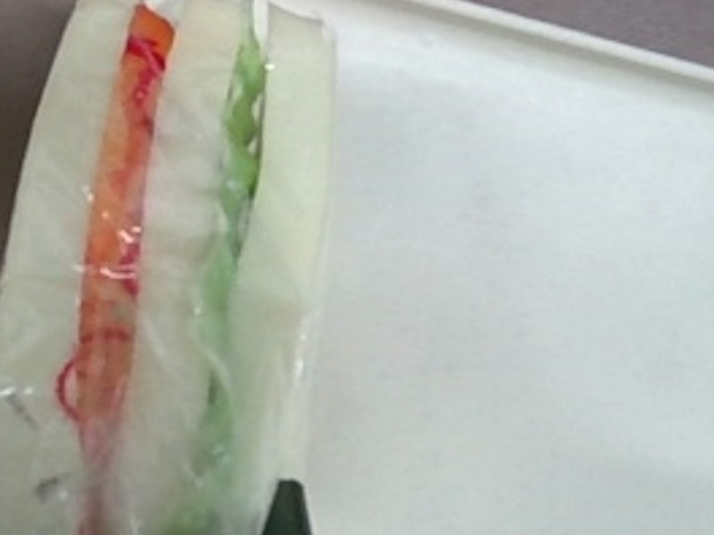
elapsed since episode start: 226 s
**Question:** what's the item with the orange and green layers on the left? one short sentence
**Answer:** It's a sandwich wrapped in clear plastic.

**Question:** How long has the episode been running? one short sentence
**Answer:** The episode has been running for 226 s.

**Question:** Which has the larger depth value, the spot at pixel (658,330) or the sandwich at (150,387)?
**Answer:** the spot at pixel (658,330)

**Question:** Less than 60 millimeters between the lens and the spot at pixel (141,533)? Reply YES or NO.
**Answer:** NO

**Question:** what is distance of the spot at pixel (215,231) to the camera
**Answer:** 163 millimeters

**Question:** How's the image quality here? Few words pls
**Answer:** soft, slightly blurry, low detail

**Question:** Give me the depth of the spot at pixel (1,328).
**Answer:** 149 millimeters

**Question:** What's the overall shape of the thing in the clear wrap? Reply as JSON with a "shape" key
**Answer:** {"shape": "elongated"}

